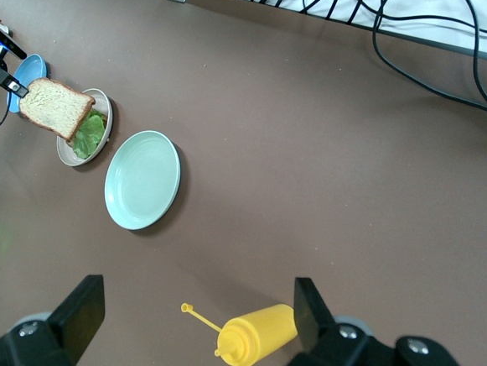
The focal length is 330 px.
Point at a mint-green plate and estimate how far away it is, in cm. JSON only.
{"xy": [143, 172], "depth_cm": 66.6}
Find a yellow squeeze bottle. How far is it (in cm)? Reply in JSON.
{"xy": [251, 336], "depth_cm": 33.5}
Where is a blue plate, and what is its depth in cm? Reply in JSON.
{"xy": [32, 68], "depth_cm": 104.0}
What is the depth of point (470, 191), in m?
0.38
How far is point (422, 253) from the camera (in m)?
0.39
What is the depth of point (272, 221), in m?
0.50
